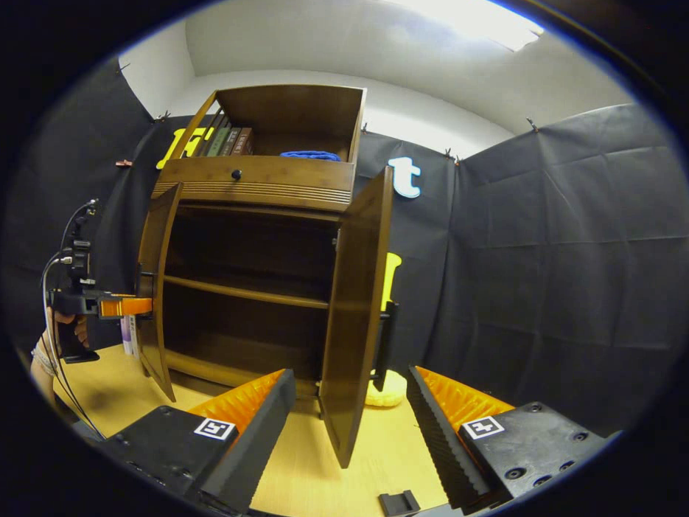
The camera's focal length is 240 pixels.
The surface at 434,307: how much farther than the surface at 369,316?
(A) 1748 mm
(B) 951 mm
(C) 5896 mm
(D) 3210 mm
(B) 951 mm

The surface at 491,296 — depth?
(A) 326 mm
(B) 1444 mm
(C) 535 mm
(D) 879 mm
(D) 879 mm

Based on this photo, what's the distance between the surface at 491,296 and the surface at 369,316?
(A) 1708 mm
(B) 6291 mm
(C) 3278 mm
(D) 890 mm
(D) 890 mm

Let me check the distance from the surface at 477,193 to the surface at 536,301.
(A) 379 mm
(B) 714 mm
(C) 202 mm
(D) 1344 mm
(B) 714 mm

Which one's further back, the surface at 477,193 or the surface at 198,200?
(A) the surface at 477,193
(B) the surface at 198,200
(A) the surface at 477,193

